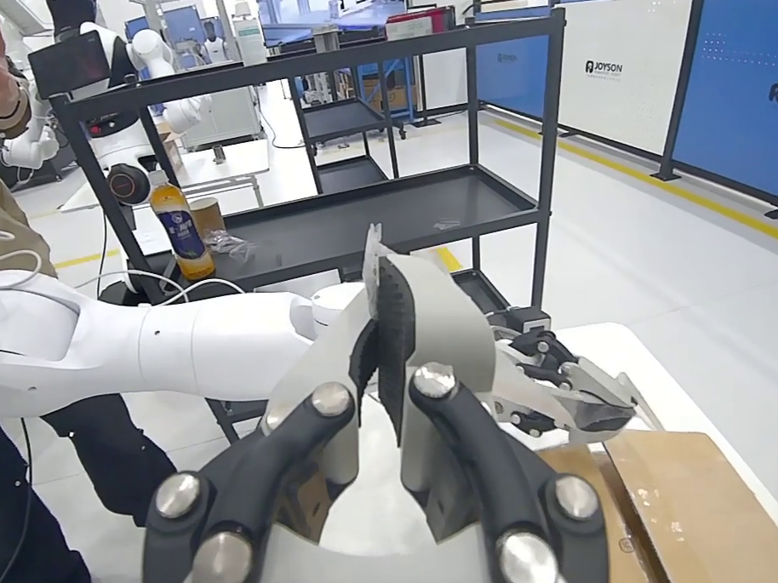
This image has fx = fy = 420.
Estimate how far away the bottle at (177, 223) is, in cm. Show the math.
Real span ≈ 18.0 cm
Endpoints: (159, 185), (204, 279)
Span in the image = √((204 − 159)² + (279 − 185)²) = 104 px
Depth = focal length × real span / span in the image = 420 × 18.0 / 104 = 72.7 cm
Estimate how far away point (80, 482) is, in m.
1.174
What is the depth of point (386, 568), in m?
0.061
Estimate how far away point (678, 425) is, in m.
0.554
